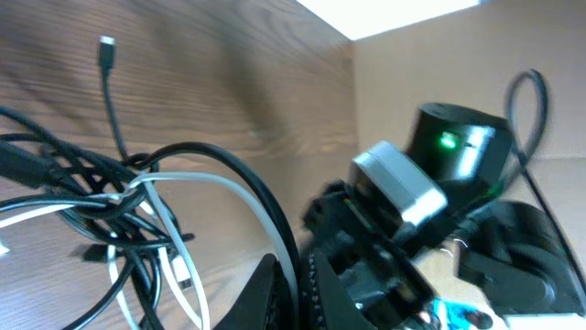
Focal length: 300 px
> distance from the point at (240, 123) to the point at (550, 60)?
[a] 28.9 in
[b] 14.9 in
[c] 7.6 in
a
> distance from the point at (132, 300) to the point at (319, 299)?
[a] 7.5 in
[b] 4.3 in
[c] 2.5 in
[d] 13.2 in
d
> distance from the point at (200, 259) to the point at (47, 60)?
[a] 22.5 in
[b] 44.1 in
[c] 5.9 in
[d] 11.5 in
d
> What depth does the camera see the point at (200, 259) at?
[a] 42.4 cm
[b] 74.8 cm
a
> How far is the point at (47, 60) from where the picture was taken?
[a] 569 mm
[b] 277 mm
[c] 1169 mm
b
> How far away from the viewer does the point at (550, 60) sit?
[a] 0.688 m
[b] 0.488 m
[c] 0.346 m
a
